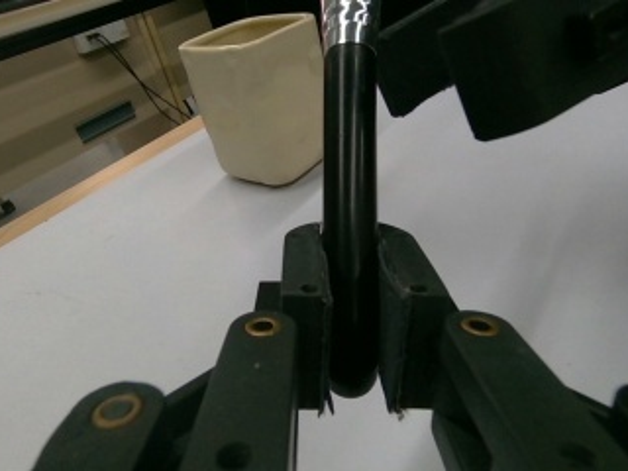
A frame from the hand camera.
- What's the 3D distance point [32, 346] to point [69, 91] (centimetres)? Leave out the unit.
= 128.7
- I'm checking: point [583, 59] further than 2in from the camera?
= Yes.
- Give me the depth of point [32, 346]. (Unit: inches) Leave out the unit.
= 9.5
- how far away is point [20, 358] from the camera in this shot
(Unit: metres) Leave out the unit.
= 0.235
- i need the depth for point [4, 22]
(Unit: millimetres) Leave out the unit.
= 1039
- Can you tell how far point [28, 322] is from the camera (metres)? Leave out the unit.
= 0.258
